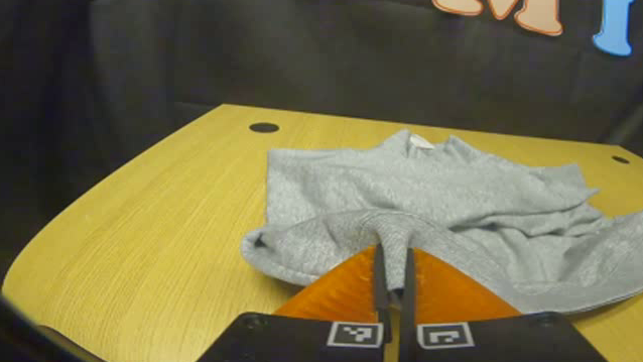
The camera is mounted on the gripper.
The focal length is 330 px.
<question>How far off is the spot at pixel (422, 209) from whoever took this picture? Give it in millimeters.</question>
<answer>312</answer>
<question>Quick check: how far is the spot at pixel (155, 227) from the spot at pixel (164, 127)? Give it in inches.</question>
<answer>19.6</answer>
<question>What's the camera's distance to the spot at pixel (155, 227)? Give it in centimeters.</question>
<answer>27.8</answer>
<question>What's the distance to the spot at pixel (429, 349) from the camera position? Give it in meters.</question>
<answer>0.067</answer>
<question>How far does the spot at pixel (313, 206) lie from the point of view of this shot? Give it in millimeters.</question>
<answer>326</answer>
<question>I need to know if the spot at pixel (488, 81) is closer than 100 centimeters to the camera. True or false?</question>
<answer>True</answer>
